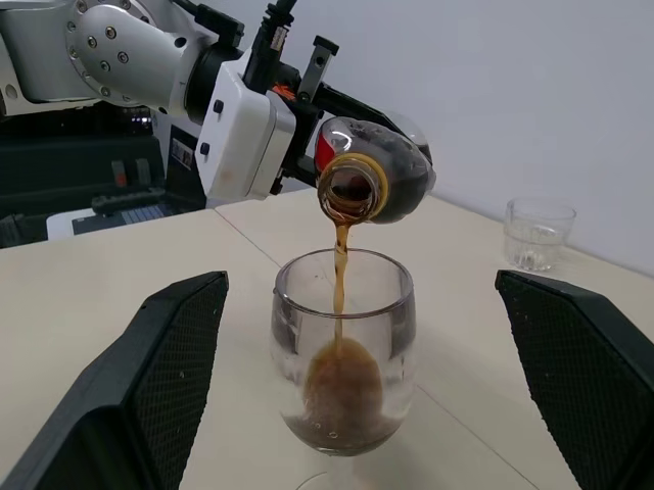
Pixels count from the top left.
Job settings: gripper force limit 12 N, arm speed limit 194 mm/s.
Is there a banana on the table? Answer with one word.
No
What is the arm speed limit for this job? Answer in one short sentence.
The arm speed limit is 194 mm/s.
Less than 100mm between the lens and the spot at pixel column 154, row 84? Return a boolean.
False
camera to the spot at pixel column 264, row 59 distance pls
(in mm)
Approximately 171mm
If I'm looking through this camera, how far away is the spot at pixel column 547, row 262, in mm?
Approximately 545mm
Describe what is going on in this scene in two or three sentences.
A robot arm is tipping a bottle so that a dark brown liquid streams into a clear glass on a pale tabletop. The glass already holds some clear liquid, and a brown cloud is spreading inside it. Another clear glass stands farther back on the table, and the dark jaws of a gripper frame the view on both sides.
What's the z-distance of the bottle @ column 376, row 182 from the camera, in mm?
Approximately 155mm
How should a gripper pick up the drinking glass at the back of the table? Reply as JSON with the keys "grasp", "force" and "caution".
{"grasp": "close the jaws on opposite sides of the glass wall", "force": "gentle", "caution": "keep it upright, since it may break or spill"}
